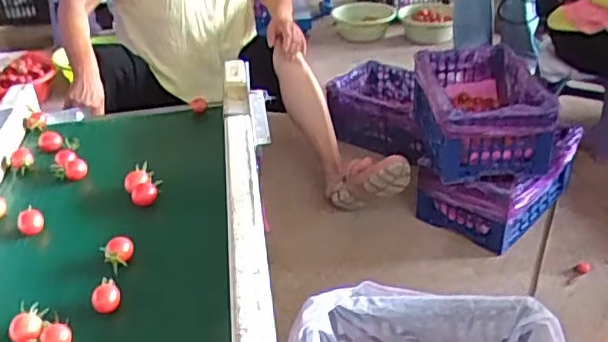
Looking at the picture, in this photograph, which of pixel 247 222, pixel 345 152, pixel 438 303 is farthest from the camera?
pixel 345 152

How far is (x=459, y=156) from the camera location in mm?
1373

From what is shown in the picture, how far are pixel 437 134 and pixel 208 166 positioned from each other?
607 millimetres

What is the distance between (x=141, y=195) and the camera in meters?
0.774

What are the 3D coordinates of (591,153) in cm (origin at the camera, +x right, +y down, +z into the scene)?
(79.3, -4.8, 174.6)

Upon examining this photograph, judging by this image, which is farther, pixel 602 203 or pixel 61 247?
pixel 602 203

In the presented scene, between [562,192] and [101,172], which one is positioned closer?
[101,172]

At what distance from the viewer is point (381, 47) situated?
216.2cm

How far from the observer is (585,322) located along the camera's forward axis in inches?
50.03

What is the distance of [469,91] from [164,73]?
90.4 cm

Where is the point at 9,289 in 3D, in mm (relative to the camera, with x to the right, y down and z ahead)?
(-298, 120, 641)

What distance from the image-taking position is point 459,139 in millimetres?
1336

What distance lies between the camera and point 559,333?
3.113 feet

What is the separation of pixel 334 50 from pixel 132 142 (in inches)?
43.39

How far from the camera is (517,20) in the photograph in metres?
1.904

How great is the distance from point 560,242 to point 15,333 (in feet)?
3.963

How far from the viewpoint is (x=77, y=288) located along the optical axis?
63.6 centimetres

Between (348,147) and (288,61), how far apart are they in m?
0.393

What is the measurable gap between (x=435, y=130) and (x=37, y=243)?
103.0cm

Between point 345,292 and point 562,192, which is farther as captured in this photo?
point 562,192

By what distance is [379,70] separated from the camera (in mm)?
1910

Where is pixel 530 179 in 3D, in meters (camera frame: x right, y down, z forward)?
(0.497, 0.019, 1.389)

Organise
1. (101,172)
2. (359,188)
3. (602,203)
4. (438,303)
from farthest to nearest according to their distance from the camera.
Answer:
1. (602,203)
2. (359,188)
3. (101,172)
4. (438,303)
